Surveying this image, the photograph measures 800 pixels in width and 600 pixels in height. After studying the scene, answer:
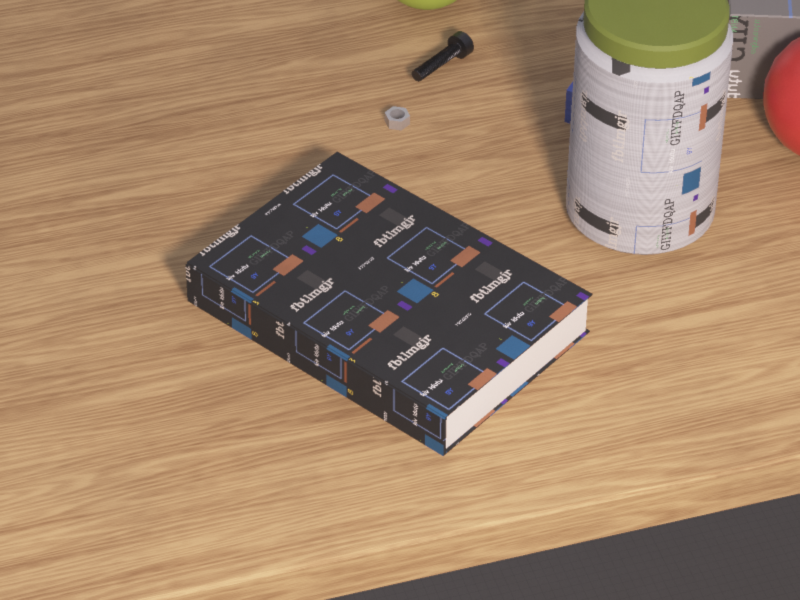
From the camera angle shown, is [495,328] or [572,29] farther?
[572,29]

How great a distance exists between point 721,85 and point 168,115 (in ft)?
1.112

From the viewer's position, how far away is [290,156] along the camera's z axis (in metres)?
1.715

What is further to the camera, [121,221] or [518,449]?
[121,221]

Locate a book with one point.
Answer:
(389, 301)

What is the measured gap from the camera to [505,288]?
1.593 meters

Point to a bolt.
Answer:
(454, 49)

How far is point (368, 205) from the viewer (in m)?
1.641

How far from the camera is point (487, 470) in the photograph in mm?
1533

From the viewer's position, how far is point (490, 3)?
182.2 centimetres

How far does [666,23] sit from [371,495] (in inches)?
11.51

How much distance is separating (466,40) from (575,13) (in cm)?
8.2

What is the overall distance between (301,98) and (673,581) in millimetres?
871

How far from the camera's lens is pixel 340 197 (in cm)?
164.6

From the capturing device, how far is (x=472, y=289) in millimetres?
1592

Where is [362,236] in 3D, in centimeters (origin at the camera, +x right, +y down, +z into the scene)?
(-2.0, -3.4, 162.2)

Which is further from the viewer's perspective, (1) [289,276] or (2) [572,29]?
(2) [572,29]

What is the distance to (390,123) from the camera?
1.730m

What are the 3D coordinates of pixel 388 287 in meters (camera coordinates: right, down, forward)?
(-0.006, -0.007, 1.593)
